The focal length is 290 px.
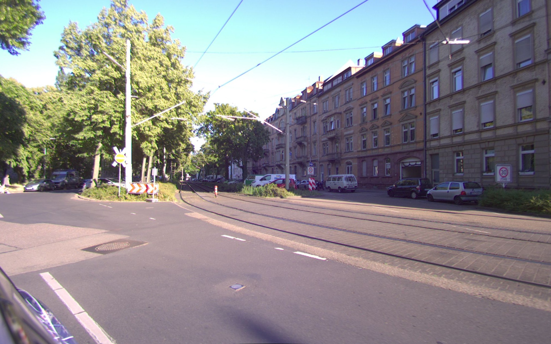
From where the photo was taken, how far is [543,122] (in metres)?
18.3

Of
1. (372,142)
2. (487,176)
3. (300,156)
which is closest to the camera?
(487,176)

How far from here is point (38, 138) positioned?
40.0m

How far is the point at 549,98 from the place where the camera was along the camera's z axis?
58.8 ft

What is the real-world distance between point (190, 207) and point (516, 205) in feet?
52.7

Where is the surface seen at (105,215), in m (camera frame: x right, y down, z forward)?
(-6.84, 1.79, 11.83)

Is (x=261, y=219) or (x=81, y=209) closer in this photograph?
(x=261, y=219)

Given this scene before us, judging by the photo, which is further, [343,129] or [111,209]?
[343,129]

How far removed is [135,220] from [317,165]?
42644mm

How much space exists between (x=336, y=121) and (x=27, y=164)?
142ft

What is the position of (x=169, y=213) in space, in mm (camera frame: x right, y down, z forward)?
(-4374, 1783, 12254)

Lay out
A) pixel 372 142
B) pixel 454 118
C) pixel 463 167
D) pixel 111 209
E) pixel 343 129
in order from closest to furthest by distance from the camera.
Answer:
pixel 111 209 → pixel 454 118 → pixel 463 167 → pixel 372 142 → pixel 343 129

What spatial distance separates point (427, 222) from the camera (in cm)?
1014

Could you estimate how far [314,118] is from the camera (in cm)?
5236

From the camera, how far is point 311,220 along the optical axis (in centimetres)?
1043

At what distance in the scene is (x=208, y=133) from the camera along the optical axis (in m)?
59.5

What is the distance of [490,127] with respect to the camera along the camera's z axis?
22.1 m

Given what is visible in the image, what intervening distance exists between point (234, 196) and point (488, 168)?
2081 centimetres

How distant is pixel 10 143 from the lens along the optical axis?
111ft

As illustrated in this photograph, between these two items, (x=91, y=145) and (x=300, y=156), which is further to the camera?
(x=300, y=156)

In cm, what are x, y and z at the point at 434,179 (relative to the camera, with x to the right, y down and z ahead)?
(1579, 83, 2777)

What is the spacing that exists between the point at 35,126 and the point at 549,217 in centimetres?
5188

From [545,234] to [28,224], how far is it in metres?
16.0
